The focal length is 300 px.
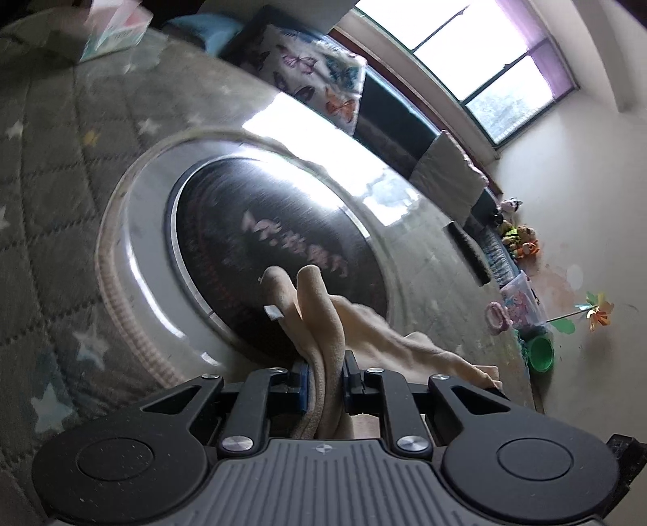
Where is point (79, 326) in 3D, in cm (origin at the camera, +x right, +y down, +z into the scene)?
(-12.6, 2.1, 11.5)

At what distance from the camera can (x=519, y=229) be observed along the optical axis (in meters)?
2.032

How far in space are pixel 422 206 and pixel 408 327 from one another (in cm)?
34.9

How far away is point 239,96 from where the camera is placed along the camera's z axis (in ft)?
1.122

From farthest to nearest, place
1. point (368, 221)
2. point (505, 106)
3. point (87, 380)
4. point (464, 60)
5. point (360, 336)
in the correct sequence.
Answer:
point (505, 106), point (464, 60), point (368, 221), point (360, 336), point (87, 380)

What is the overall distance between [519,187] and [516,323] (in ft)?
4.511

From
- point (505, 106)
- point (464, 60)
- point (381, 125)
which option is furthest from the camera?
point (505, 106)

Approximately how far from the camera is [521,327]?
161.5 cm

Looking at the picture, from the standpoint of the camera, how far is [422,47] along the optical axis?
185.0cm

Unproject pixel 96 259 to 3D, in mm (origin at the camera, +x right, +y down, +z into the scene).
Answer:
(-132, -14, 137)

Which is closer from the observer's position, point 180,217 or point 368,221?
point 180,217

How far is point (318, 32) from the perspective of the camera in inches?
50.10

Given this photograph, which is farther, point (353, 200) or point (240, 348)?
point (353, 200)

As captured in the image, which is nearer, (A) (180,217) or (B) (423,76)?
(A) (180,217)

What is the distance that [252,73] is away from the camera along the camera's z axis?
1087mm

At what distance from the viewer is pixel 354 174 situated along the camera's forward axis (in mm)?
429

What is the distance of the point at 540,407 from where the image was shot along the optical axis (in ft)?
4.754

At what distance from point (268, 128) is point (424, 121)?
1746 mm

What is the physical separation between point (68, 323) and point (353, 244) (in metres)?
0.278

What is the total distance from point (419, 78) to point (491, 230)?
1.400 m

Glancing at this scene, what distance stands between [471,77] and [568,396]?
2690 millimetres

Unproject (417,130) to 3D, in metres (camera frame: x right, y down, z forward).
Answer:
(0.594, -0.991, 1.687)

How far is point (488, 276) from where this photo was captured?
2.025 feet
